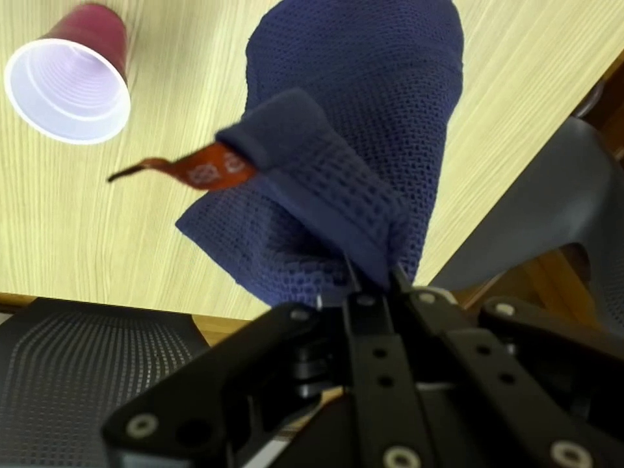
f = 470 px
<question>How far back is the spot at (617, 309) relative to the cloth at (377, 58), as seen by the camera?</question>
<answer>800 millimetres</answer>
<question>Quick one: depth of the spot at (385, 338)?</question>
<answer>102 millimetres</answer>
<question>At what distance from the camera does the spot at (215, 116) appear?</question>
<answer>530 millimetres</answer>
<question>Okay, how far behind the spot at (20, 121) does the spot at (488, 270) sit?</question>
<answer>735 millimetres</answer>
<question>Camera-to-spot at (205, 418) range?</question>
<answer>86 millimetres</answer>
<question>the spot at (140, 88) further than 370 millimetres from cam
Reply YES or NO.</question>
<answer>YES</answer>
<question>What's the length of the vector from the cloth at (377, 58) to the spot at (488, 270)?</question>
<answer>1138 millimetres</answer>
